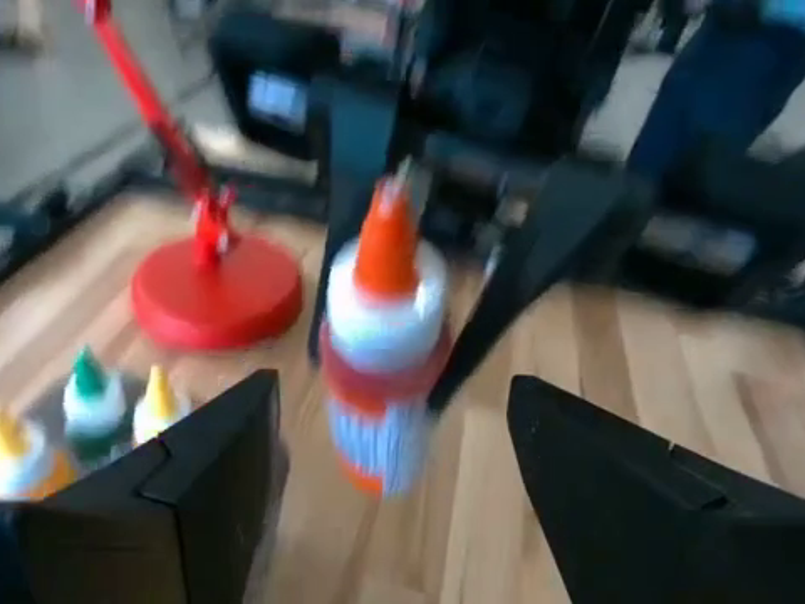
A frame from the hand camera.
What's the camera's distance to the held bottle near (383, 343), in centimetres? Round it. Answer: 12
